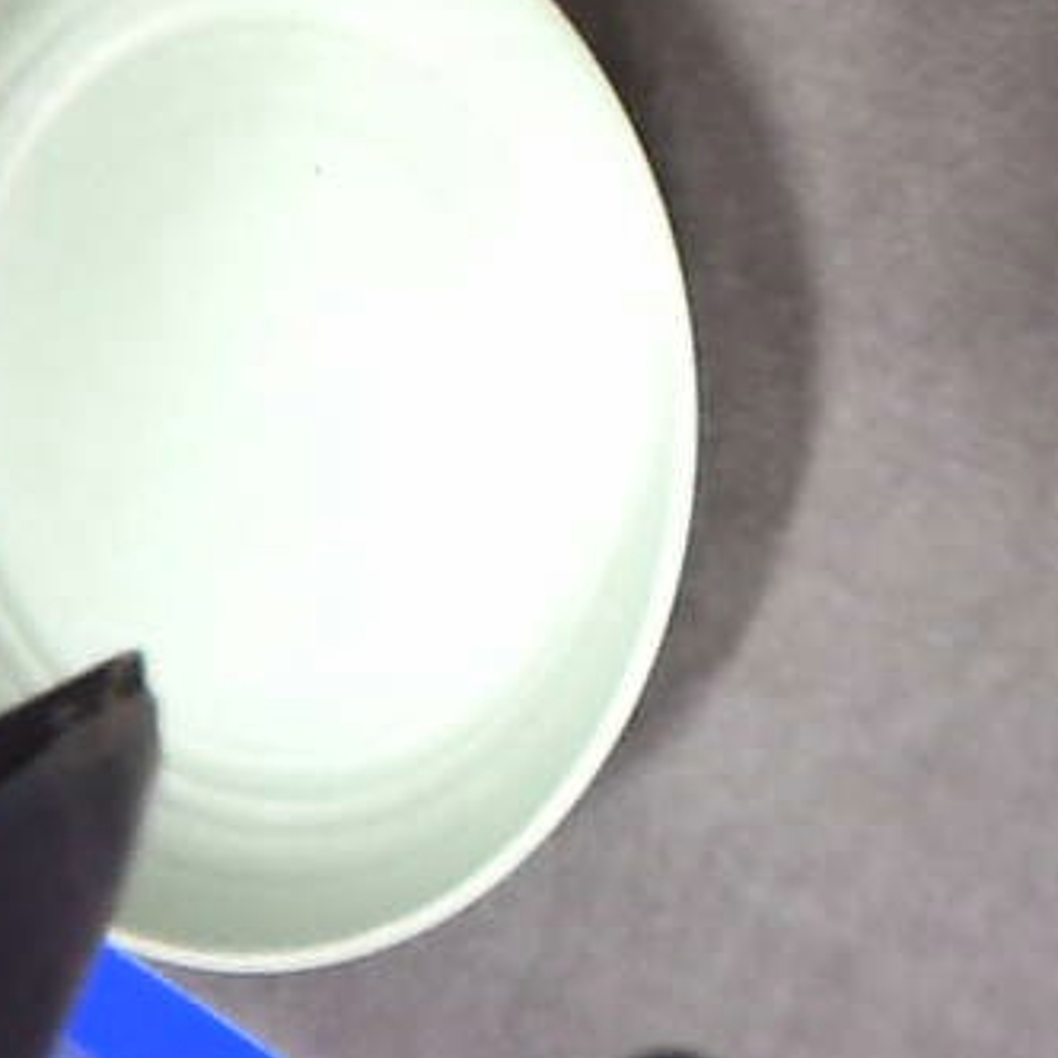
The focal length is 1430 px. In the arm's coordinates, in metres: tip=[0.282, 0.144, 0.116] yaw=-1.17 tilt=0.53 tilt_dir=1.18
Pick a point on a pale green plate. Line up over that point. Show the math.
Pale green plate: at (227, 323)
Spot straight below the gripper: (892, 575)
Gap right in the picture ≈ -0.126 m
Gap up in the picture ≈ 0.041 m
Picture right, in the arm's axes = (cos(yaw), sin(yaw)) = (cos(-1.17), sin(-1.17)) = (0.390, -0.921)
Picture up, in the arm's axes = (-sin(yaw), cos(yaw)) = (0.921, 0.390)
Move = gap right × picture right + gap up × picture up = -0.126 × (0.390, -0.921) + 0.041 × (0.921, 0.390) = (-0.011, 0.132) m
Target = tip + move = (0.282, 0.144) + (-0.011, 0.132) = (0.271, 0.276) m
Length of the move = √((-0.011)² + 0.132²) = 0.132 m
Lined up already (within 0.02 m)? 0.132 ≥ 0.02, so no
